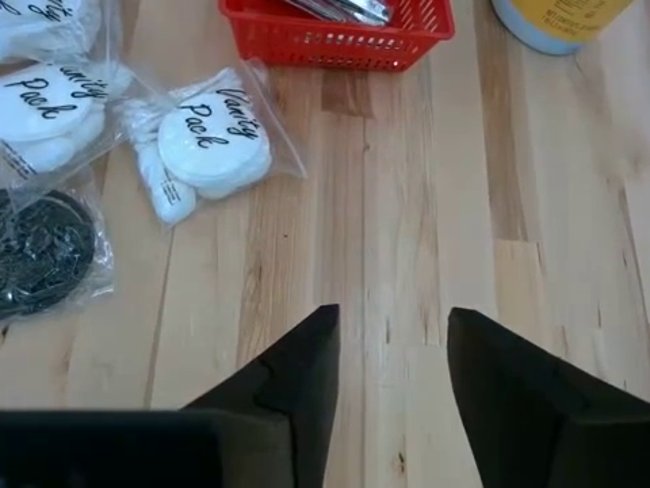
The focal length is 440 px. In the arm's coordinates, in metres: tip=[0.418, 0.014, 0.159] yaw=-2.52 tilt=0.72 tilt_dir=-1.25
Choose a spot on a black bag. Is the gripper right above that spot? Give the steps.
Black bag: pixel (0, 258)
Spot straight below the gripper: (298, 363)
Error right in the picture ≈ -0.162 m
Error up in the picture ≈ 0.050 m
Picture right, in the arm's axes = (cos(yaw), sin(yaw)) = (cos(-2.52), sin(-2.52)) = (-0.813, -0.582)
Picture up, in the arm's axes = (-sin(yaw), cos(yaw)) = (0.582, -0.813)
Move = error right × picture right + error up × picture up = -0.162 × (-0.813, -0.582) + 0.050 × (0.582, -0.813) = (0.161, 0.054) m
Goal = tip + move = (0.418, 0.014) + (0.161, 0.054) = (0.579, 0.068) m
Length of the move = √(0.161² + 0.054²) = 0.170 m
Lined up (within 0.02 m)? 0.170 ≥ 0.02, so no
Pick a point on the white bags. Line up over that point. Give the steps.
White bags: pixel (197, 136)
Spot straight below the gripper: (298, 363)
Error right in the picture ≈ -0.070 m
Error up in the picture ≈ 0.128 m
Picture right, in the arm's axes = (cos(yaw), sin(yaw)) = (cos(-2.52), sin(-2.52)) = (-0.813, -0.582)
Picture up, in the arm's axes = (-sin(yaw), cos(yaw)) = (0.582, -0.813)
Move = error right × picture right + error up × picture up = -0.070 × (-0.813, -0.582) + 0.128 × (0.582, -0.813) = (0.131, -0.063) m
Goal = tip + move = (0.418, 0.014) + (0.131, -0.063) = (0.549, -0.049) m
Length of the move = √(0.131² + (-0.063)²) = 0.145 m
Lined up before the move (within 0.02 m)? 0.145 ≥ 0.02, so no
